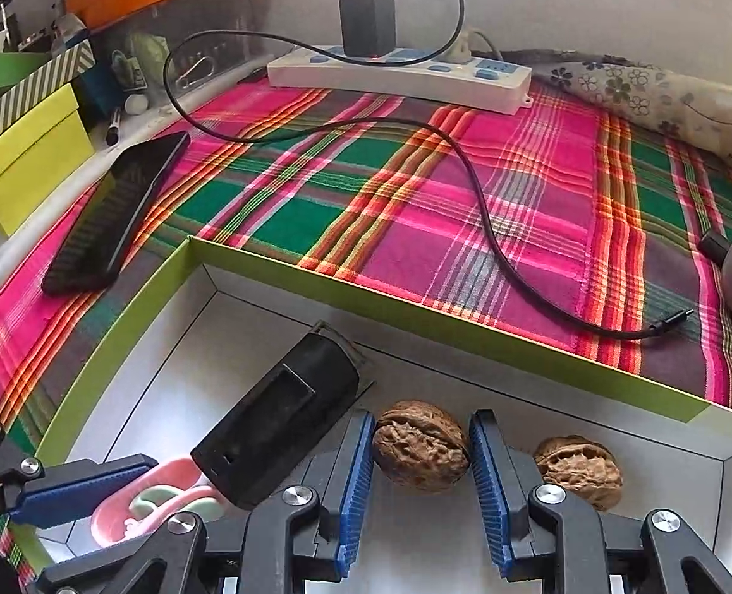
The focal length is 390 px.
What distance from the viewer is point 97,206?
237 millimetres

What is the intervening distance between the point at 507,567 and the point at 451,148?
0.777 feet

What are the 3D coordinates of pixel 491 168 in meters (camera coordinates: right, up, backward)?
(0.075, 0.080, -0.221)

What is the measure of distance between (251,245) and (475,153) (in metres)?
0.149

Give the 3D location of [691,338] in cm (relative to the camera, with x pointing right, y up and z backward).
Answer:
(15.0, -1.7, -13.3)

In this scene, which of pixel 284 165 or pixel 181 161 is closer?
pixel 284 165

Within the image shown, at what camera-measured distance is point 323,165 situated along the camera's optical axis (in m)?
0.238

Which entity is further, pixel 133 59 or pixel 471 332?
pixel 133 59

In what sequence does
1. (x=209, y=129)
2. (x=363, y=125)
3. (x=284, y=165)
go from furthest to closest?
(x=209, y=129)
(x=363, y=125)
(x=284, y=165)

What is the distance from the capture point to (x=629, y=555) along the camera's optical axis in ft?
0.166

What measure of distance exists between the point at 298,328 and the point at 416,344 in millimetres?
53

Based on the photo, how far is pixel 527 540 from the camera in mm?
62

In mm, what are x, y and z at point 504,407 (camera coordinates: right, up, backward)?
(47, -38, -125)

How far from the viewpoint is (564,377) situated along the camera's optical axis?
0.346 ft

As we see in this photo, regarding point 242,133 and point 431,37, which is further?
point 431,37

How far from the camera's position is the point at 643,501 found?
0.094 m

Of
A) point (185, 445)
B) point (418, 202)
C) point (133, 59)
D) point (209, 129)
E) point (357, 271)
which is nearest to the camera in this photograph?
point (185, 445)

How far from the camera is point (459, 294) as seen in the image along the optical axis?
159 millimetres

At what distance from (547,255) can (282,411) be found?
139 mm

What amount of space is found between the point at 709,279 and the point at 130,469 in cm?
27.8

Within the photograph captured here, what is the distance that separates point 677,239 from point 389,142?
7.70 inches

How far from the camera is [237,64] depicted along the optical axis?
1.481ft

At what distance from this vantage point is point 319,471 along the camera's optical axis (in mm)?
89
